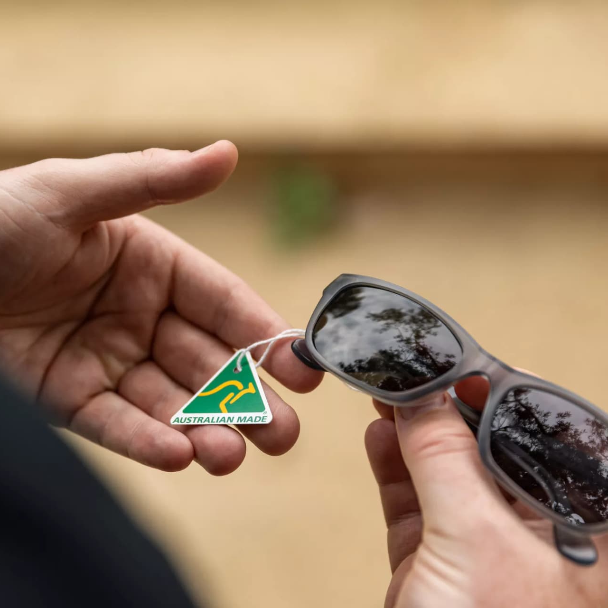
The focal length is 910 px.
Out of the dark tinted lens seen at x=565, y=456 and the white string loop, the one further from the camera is the white string loop.
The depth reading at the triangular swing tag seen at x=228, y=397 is 33.4 cm.
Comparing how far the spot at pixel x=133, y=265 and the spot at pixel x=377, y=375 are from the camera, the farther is the spot at pixel x=133, y=265.
